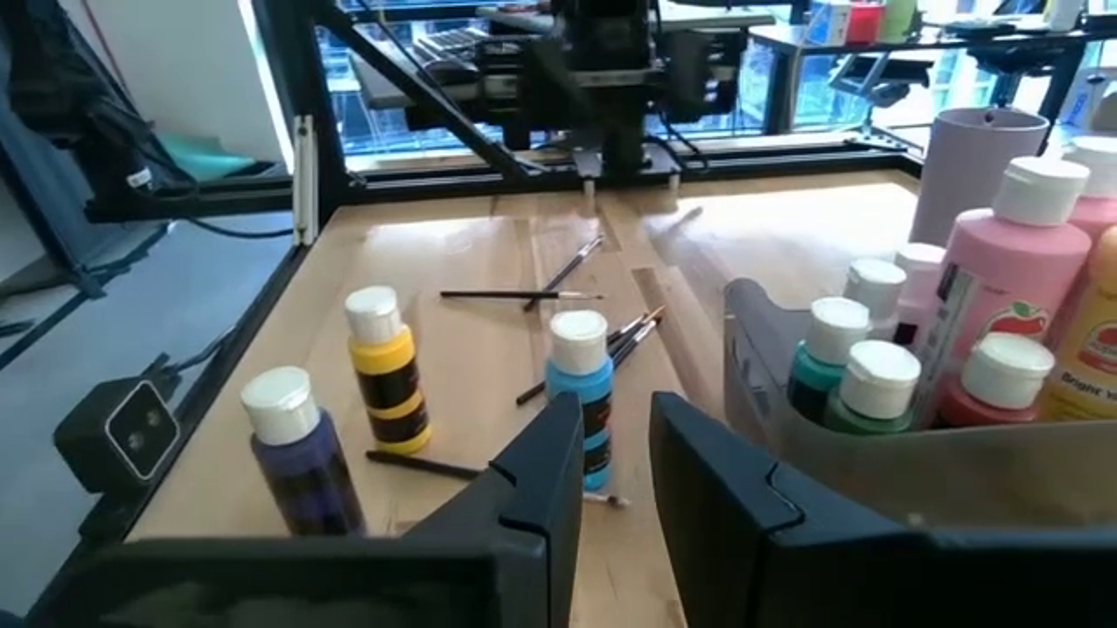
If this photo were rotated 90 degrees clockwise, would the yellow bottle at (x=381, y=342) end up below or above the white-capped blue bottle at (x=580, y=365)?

Above

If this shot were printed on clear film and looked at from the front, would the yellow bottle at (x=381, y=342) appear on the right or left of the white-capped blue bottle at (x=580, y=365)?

Left

